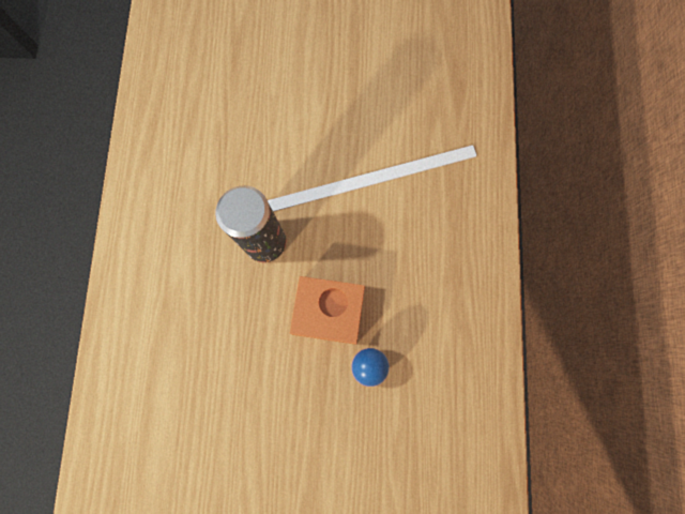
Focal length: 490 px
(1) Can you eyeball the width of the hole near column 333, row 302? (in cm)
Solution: approx. 3.4cm
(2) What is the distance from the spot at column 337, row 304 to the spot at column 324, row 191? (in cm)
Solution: approx. 14.7cm
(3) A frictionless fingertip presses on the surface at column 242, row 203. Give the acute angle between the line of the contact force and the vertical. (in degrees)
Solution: approx. 0 degrees
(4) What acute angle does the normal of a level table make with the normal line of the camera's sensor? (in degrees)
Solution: approx. 12 degrees
